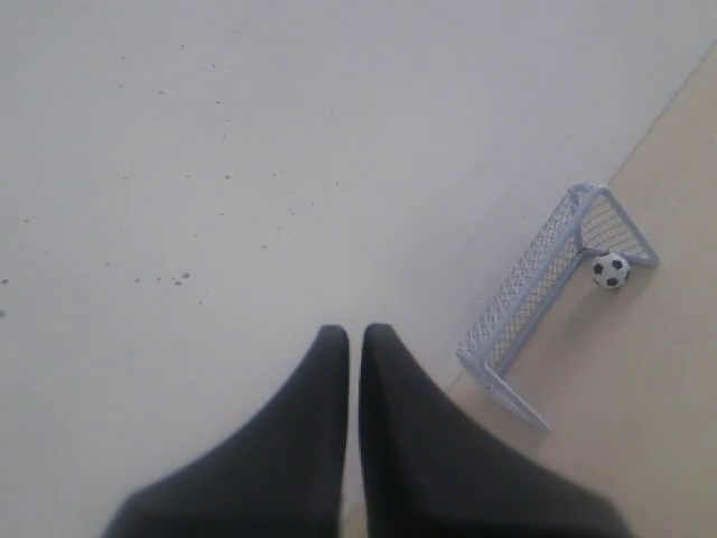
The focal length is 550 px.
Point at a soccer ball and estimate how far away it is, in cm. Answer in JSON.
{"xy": [611, 268], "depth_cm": 57.8}
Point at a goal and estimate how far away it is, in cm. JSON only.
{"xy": [496, 336], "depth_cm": 46.5}
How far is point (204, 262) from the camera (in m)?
0.489
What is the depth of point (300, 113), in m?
0.495
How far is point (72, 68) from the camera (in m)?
0.425
